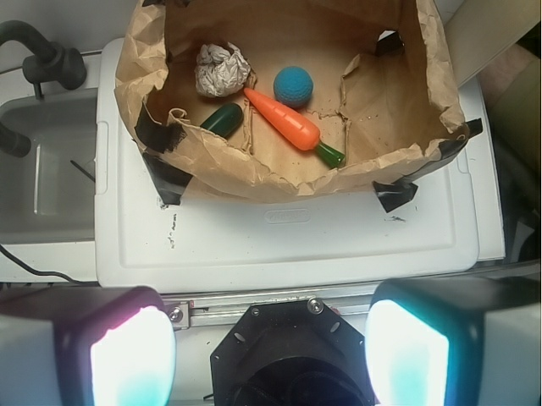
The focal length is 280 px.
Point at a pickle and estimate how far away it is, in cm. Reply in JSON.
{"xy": [223, 119], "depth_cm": 28.3}
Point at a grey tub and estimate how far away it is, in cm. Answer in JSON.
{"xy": [43, 169], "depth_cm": 30.6}
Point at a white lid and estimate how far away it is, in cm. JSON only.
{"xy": [288, 236], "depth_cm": 28.9}
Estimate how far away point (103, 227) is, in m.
0.29
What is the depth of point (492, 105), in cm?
31.1
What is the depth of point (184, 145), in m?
0.18
